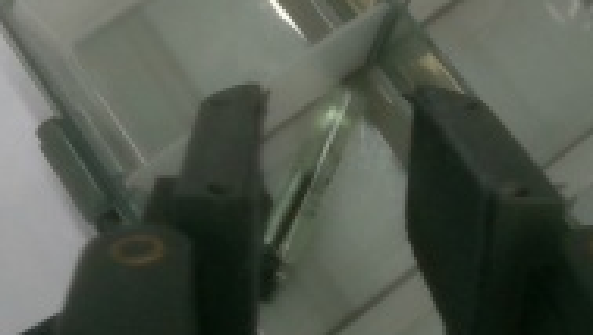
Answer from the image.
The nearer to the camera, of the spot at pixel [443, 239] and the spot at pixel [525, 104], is the spot at pixel [443, 239].
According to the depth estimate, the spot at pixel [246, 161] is 0.082 metres from the camera.
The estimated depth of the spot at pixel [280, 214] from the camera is 0.160 metres.
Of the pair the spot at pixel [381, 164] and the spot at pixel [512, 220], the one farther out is the spot at pixel [381, 164].
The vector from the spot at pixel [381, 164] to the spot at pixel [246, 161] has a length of 0.089 metres.
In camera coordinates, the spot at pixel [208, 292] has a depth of 0.077 metres.
